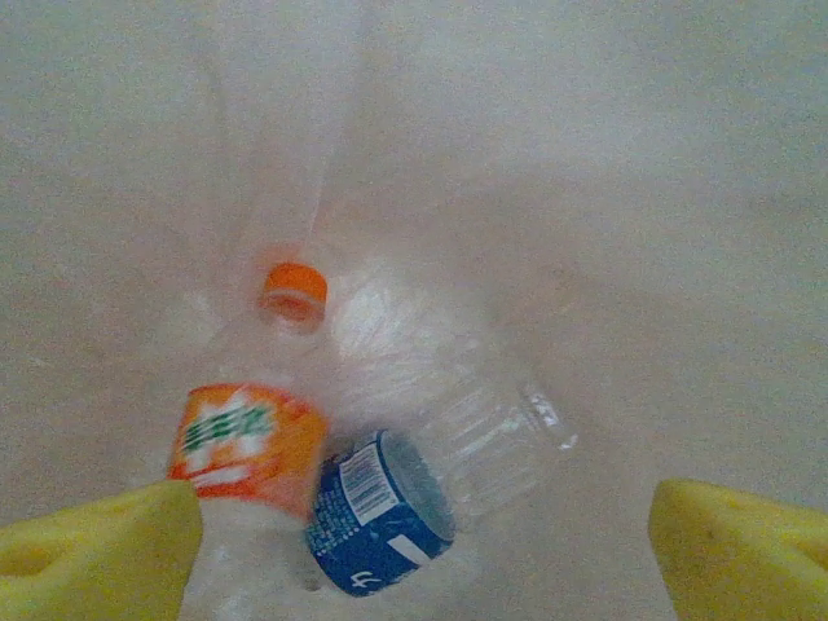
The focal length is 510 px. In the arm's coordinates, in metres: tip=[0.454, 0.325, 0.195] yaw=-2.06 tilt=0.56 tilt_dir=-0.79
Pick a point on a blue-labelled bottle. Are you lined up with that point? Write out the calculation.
Blue-labelled bottle: pixel (383, 511)
Spot straight below the gripper: (360, 405)
Offset right in the picture ≈ 0.006 m
Offset up in the picture ≈ -0.037 m
Picture right, in the arm's axes = (cos(yaw), sin(yaw)) = (cos(-2.06), sin(-2.06)) = (-0.470, -0.883)
Picture up, in the arm's axes = (-sin(yaw), cos(yaw)) = (0.883, -0.470)
Move = offset right × picture right + offset up × picture up = 0.006 × (-0.470, -0.883) + (-0.037) × (0.883, -0.470) = (-0.035, 0.012) m
Goal = tip + move = (0.454, 0.325) + (-0.035, 0.012) = (0.419, 0.337) m
Length of the move = √((-0.035)² + 0.012²) = 0.037 m
Lined up (within 0.02 m)? 0.037 ≥ 0.02, so no
